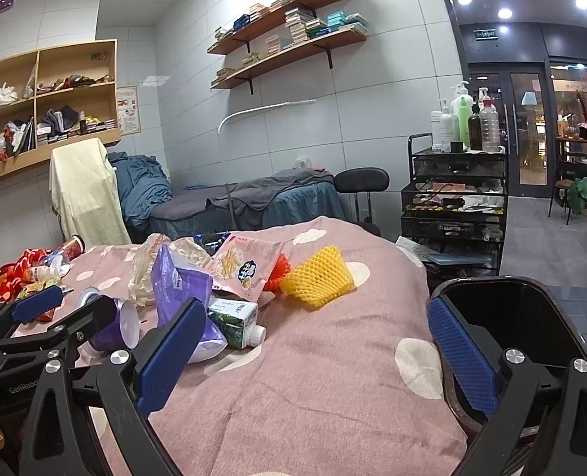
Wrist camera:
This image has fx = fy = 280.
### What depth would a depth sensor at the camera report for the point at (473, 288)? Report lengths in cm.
37.9 centimeters from the camera.

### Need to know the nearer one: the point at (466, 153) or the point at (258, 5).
I'd say the point at (466, 153).

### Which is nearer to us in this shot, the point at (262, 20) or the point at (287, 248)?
That would be the point at (287, 248).

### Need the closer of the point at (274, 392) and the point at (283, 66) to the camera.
The nearer one is the point at (274, 392).

